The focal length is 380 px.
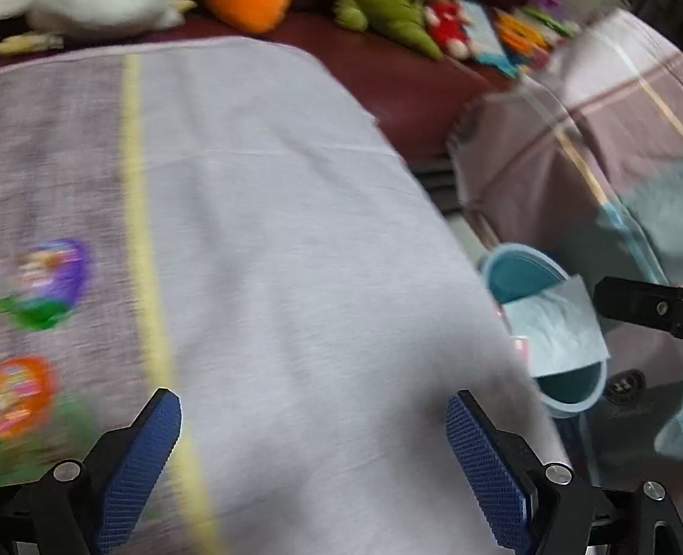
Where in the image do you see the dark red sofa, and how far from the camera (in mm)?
[383, 72], 689 mm

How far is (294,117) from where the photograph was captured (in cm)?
35.7

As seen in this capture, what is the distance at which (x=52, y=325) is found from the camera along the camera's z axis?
17.4 cm

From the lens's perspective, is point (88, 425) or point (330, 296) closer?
point (88, 425)

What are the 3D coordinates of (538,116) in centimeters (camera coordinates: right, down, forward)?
(29.9, -24.3, 48.4)

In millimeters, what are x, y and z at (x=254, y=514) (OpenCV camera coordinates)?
(-41, 117, 159)

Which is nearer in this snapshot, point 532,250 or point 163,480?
point 163,480

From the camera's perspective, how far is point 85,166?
243mm

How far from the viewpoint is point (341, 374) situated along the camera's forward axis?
0.725 feet

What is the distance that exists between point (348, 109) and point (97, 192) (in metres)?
0.283

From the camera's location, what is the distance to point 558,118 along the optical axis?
18.13 inches

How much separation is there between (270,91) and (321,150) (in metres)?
0.107

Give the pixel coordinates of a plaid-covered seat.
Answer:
[650, 171]

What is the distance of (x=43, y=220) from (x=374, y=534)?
11.46 inches

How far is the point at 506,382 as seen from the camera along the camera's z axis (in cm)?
26.2

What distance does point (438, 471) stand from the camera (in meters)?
0.204

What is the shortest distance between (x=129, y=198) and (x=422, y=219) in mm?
239

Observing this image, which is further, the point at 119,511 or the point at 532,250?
the point at 532,250

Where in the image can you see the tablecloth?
(295, 239)

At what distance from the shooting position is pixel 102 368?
0.175 m
